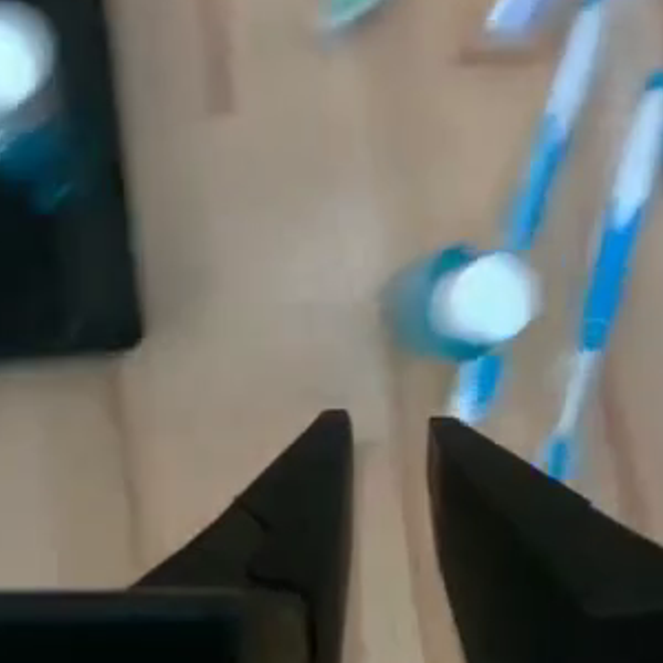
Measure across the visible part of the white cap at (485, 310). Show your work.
True size ~ 2.3 cm
Opposite edges: (485, 257), (485, 343)
Apparent size = 343 - 257 = 86 px
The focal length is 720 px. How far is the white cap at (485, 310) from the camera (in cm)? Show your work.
Distance from the camera = focal length * true size / apparent size = 720 * 2.3 / 86 = 19.3 cm
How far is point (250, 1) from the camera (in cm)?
27.4
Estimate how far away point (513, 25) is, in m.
0.280
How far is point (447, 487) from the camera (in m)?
0.090
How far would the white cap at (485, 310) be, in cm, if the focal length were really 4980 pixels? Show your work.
Distance from the camera = focal length * true size / apparent size = 4980 * 2.3 / 86 = 133.2 cm
